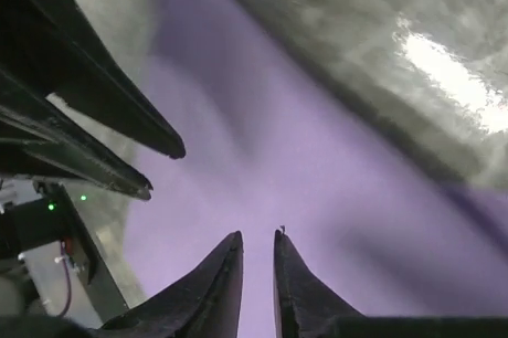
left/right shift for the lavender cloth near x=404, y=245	5.5 centimeters right
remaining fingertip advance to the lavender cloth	0.8 centimeters
